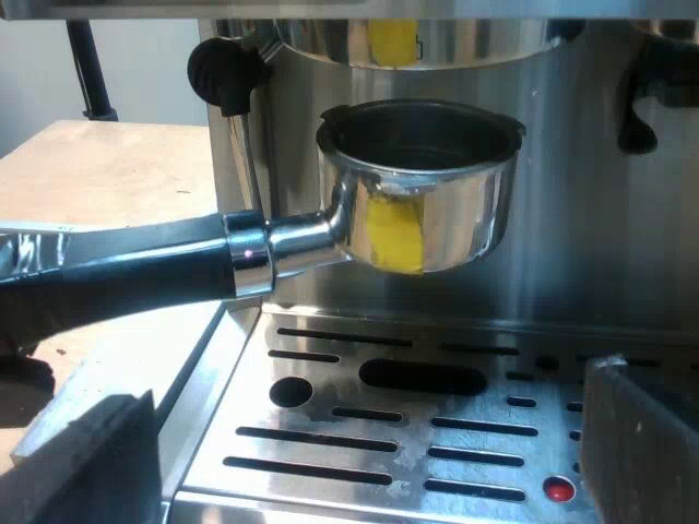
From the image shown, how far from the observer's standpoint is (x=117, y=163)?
2.085 ft

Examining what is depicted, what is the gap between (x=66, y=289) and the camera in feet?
0.590

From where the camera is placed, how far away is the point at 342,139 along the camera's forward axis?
214 mm

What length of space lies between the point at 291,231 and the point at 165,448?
0.411 ft

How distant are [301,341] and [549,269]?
0.121 meters

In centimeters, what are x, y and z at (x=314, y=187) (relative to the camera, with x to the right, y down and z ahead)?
(-2.1, -4.0, 30.3)

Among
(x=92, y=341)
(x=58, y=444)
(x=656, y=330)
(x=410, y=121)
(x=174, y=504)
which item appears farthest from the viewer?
(x=92, y=341)

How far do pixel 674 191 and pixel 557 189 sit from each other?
0.046m

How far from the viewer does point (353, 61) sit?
0.175 meters

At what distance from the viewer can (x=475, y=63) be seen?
17.2 cm

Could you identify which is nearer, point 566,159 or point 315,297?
point 566,159

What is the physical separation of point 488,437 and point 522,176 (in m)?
0.110

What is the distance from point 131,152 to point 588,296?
49.5 centimetres

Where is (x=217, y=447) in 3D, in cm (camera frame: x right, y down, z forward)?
(-5.7, 6.9, 26.9)

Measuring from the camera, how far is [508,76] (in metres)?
0.264

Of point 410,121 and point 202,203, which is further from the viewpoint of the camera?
point 202,203

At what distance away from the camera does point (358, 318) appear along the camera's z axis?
0.333m

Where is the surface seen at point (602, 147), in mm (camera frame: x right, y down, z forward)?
(99, -51, 273)

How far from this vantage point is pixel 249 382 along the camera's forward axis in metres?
0.298

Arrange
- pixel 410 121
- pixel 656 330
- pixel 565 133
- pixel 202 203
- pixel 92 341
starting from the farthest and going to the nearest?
1. pixel 202 203
2. pixel 92 341
3. pixel 656 330
4. pixel 565 133
5. pixel 410 121

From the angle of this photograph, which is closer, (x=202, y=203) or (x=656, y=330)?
(x=656, y=330)

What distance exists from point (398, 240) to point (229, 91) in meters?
0.121

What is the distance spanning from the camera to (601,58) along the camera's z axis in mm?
256
